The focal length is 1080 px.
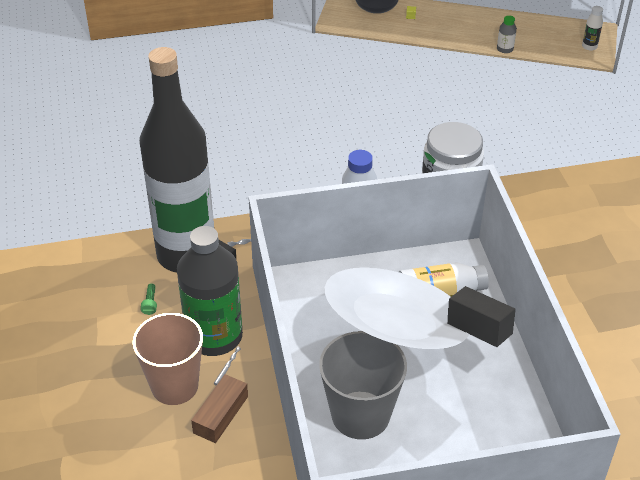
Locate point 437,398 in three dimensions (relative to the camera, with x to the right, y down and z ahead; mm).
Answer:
(131, 177, 1207)

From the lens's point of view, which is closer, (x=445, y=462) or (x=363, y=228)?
(x=445, y=462)

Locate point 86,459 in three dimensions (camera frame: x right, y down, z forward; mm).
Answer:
(-249, 234, 1153)

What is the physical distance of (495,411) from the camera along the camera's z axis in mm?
1195

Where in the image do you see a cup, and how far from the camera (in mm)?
(362,377), 1196 mm

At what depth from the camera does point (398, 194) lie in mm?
1305

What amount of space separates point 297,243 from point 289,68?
171.9 centimetres

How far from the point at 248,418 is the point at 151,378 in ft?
0.380

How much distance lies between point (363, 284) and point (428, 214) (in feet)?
0.531

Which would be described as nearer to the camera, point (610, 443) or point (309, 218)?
point (610, 443)

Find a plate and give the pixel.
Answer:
[393, 307]

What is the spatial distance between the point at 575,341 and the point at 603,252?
0.291m

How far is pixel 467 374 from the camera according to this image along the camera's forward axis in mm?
1231

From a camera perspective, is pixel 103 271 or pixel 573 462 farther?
pixel 103 271

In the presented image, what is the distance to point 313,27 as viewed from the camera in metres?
3.086

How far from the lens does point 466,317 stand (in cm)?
116.3

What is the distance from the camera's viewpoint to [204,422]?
1158 mm

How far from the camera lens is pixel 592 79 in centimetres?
294.9

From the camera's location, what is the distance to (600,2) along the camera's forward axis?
3219 mm
